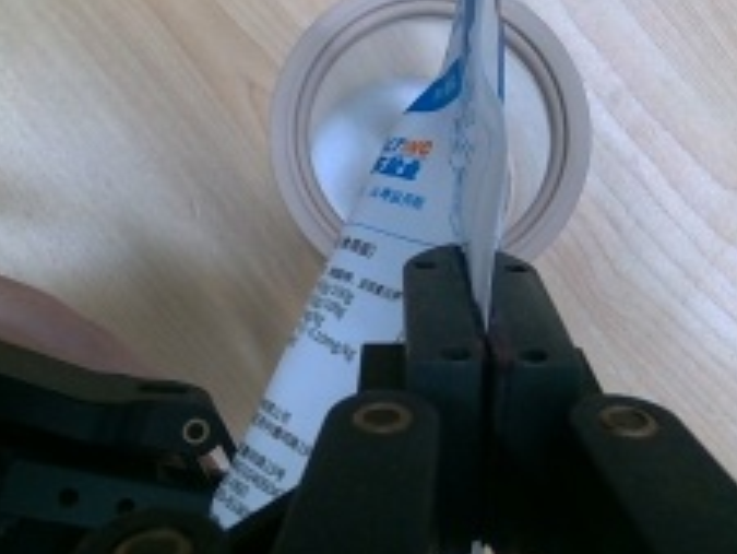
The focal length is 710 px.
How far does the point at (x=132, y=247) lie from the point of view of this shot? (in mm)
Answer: 266 millimeters.
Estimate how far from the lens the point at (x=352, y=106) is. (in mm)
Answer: 178 millimeters.
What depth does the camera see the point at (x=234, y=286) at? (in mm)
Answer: 266 millimeters.
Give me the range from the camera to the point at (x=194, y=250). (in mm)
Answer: 266 millimeters.
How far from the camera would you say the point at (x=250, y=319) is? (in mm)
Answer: 266 millimeters.
